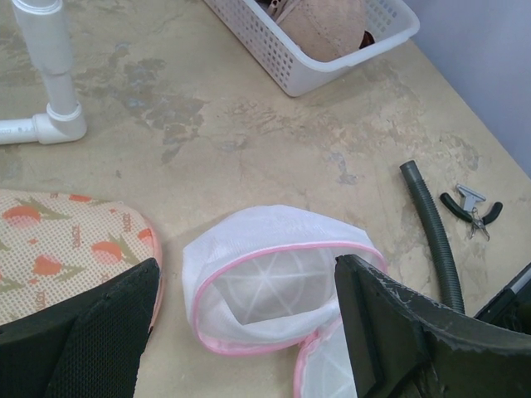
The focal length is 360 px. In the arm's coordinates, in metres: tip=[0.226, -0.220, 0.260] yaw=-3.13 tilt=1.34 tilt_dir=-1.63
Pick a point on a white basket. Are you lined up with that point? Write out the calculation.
White basket: pixel (301, 74)
Where the gripper would land if lowered straight down: (200, 329)
Error right in the picture ~ 0.103 m
Error up in the picture ~ 0.334 m
Picture right, in the arm's axes = (cos(yaw), sin(yaw)) = (cos(-3.13), sin(-3.13)) = (-1.000, -0.012)
Picture up, in the arm's axes = (-sin(yaw), cos(yaw)) = (0.012, -1.000)
Move = error right * picture right + error up * picture up = 0.103 * (-1.000, -0.012) + 0.334 * (0.012, -1.000) = (-0.099, -0.335) m
Goal = tip + move = (0.226, -0.220) + (-0.099, -0.335) = (0.127, -0.555) m
Distance to move = sqrt((-0.099)**2 + (-0.335)**2) = 0.349 m
Lined up (within 0.02 m)? 0.349 >= 0.02, so no
